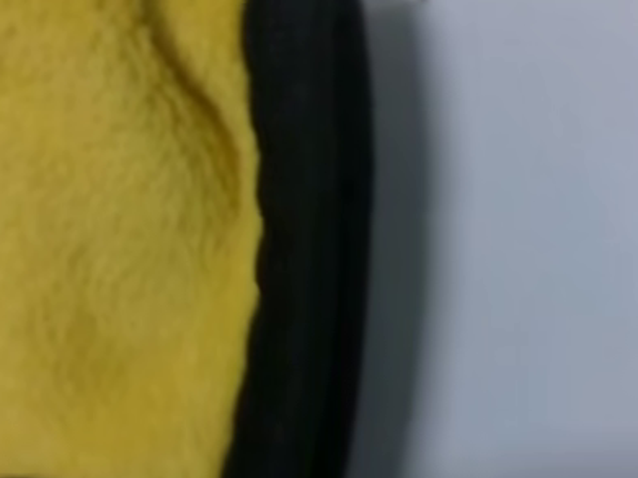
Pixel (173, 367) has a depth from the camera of 5 in.
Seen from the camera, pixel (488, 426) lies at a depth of 5 in.
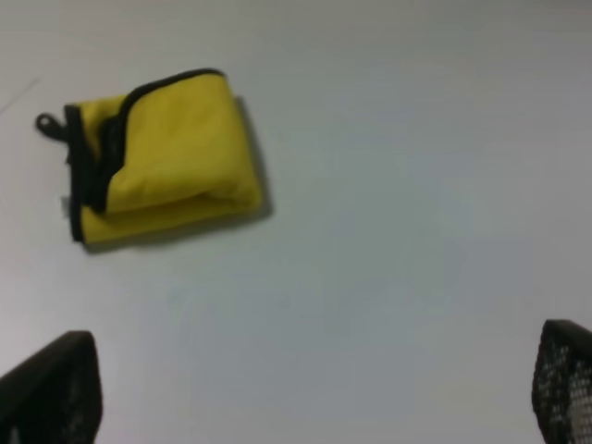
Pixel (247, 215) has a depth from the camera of 19 in.
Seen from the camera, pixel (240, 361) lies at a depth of 17 in.
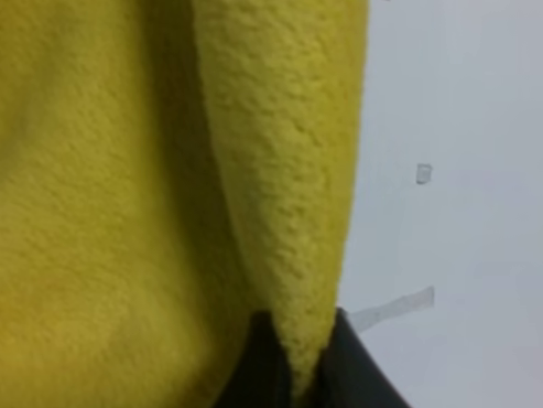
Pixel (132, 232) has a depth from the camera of 6 in.
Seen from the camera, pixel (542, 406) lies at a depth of 4 in.
